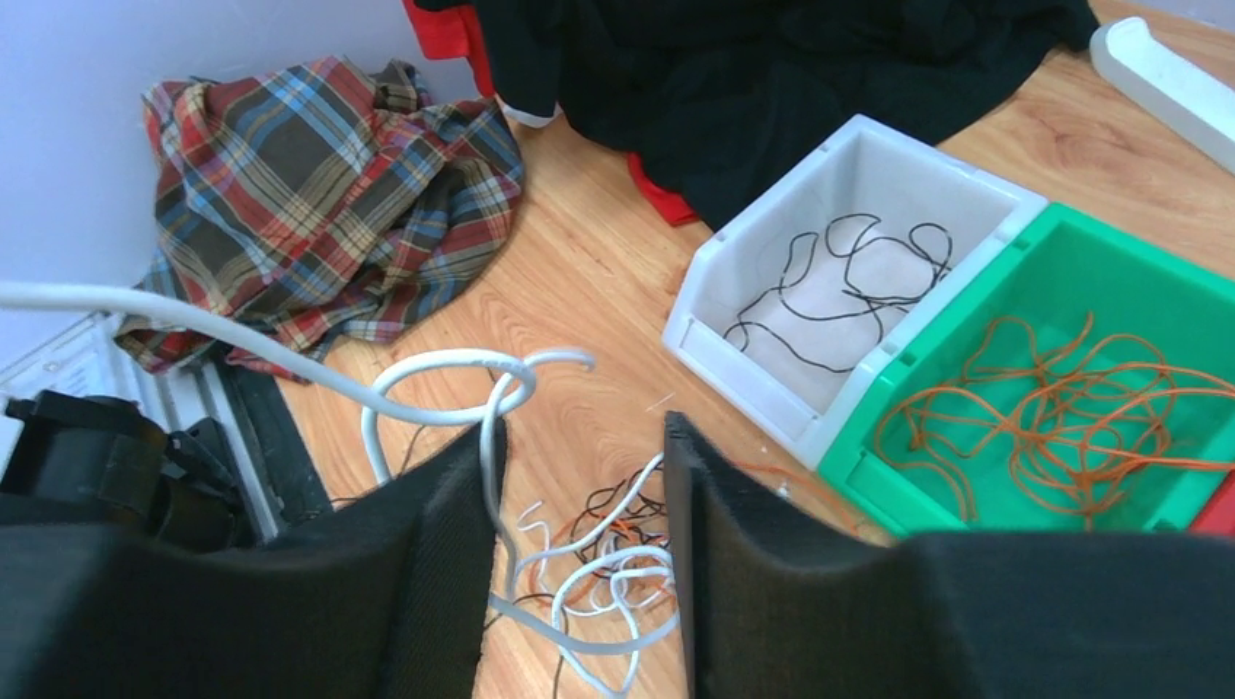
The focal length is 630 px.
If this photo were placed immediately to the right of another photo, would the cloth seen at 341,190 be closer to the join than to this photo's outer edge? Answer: yes
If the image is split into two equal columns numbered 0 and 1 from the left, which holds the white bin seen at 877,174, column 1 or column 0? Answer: column 1
